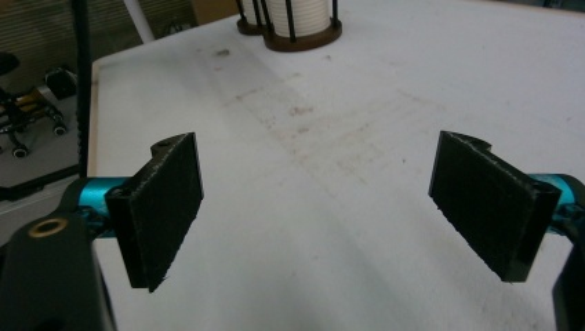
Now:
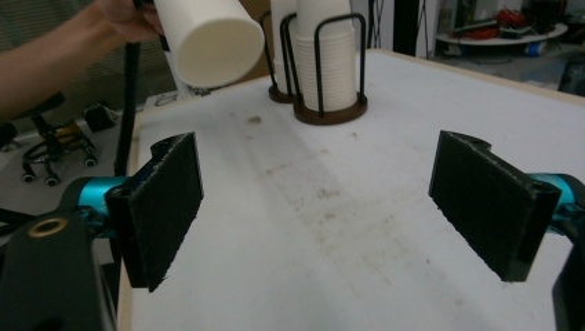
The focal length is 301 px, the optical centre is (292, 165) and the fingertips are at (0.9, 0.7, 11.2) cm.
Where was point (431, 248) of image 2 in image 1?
[407, 149]
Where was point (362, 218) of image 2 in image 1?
[336, 129]
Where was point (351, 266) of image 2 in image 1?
[325, 172]
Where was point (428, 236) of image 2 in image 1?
[404, 139]
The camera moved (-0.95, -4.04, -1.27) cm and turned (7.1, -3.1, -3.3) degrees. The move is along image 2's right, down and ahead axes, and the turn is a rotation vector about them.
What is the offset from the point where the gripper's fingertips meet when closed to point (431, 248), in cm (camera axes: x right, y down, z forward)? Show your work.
Same point in image 1: (407, 149)
Lens distortion: small
Without the rotation = (407, 149) rotated by (-7.1, 3.1, 3.3) degrees = (426, 194)
Disparity in y = 194 - 248 = -54 px
Pixels from centre = 194 - 165 = 29 px
Depth = (focal length * move down - pixels from centre * move ahead) / disparity = (301 * (-4.04) - 29 * (-1.27)) / (-54) = (-1216.04 - (-36.83)) / (-54) = -1179.21 / (-54) = 21.8 cm
Right of the camera ~ 10.2 cm
Down from the camera ~ 6.2 cm
Offset = (right, down, depth) - fingertips = (10.2, 6.2, 21.8) - (0.9, 0.7, 11.2) = (9.3, 5.5, 10.6) cm
If I closed now, would that point be between the fingertips? no
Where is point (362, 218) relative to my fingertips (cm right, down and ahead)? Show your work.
Same point in image 1: (336, 129)
Lens distortion: small
Without the rotation = (336, 129) rotated by (-7.1, 3.1, 3.3) degrees = (353, 169)
Disparity in y = 169 - 218 = -49 px
Pixels from centre = 169 - 165 = 4 px
Depth = (focal length * move down - pixels from centre * move ahead) / disparity = (301 * (-4.04) - 4 * (-1.27)) / (-49) = (-1216.04 - (-5.08)) / (-49) = -1210.96 / (-49) = 24.7 cm
Right of the camera = (x - centre x) * depth / focal length = (362 - 292) * 24.7 / 301 = 5.7 cm
Down from the camera = (y - centre y) * depth / focal length = (218 - 165) * 24.7 / 301 = 4.3 cm
Offset = (right, down, depth) - fingertips = (5.7, 4.3, 24.7) - (0.9, 0.7, 11.2) = (4.8, 3.6, 13.5) cm
If I closed now, would that point be between the fingertips? no
